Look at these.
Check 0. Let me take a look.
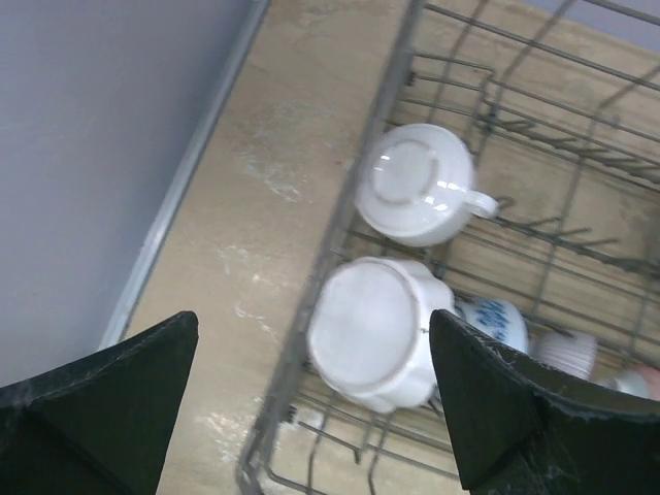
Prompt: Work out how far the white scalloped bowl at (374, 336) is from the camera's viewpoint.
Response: roughly 32.9cm

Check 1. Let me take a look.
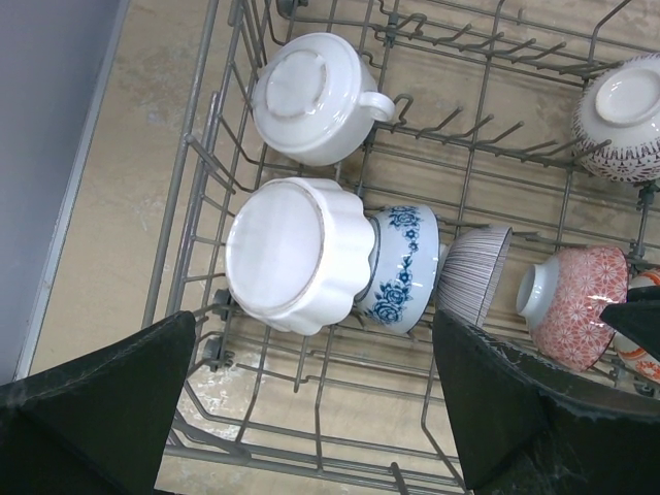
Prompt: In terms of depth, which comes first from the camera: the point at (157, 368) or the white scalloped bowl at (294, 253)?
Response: the point at (157, 368)

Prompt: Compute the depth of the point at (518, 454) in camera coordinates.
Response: roughly 8.1cm

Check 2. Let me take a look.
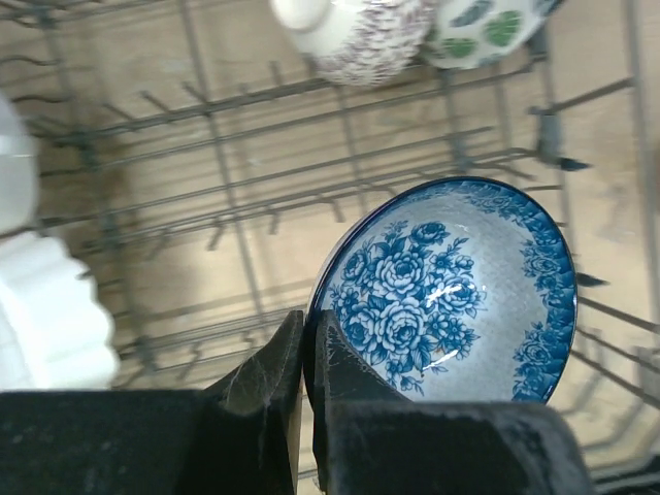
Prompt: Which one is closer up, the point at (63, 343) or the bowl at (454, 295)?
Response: the bowl at (454, 295)

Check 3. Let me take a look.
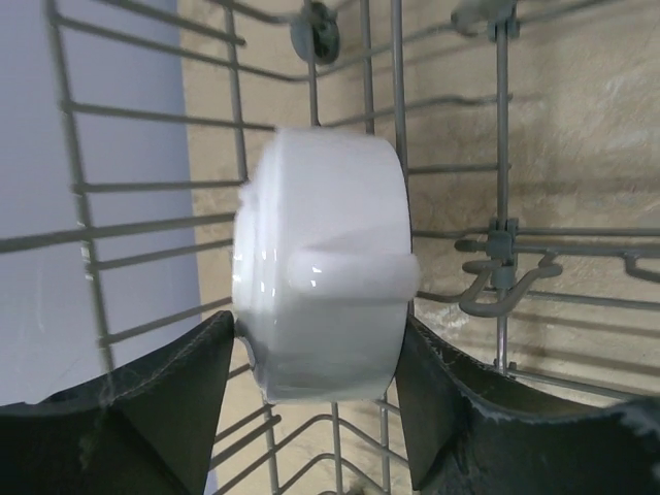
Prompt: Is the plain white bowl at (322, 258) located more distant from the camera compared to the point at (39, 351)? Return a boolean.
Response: false

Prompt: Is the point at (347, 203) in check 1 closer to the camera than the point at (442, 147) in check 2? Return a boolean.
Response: true

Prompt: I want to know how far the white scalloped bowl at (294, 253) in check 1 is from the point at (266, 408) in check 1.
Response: roughly 20.5cm

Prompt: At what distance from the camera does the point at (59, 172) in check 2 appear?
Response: roughly 36.3cm

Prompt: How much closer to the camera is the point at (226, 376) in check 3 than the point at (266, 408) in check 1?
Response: 28.8cm

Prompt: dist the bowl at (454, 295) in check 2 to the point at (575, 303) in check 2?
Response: roughly 5.0cm

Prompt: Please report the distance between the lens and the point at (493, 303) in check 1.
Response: roughly 44.5cm

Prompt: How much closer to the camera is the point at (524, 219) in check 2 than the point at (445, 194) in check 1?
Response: 29.0cm

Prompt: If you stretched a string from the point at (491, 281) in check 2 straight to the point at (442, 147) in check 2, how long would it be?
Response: roughly 22.3cm

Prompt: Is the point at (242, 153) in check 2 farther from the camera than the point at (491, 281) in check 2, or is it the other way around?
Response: the point at (242, 153) in check 2

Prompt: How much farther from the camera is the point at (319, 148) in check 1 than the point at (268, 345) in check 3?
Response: 21.2cm

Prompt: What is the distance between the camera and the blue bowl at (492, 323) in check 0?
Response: roughly 32.8cm

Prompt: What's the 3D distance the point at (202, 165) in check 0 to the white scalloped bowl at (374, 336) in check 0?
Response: roughly 28.1cm

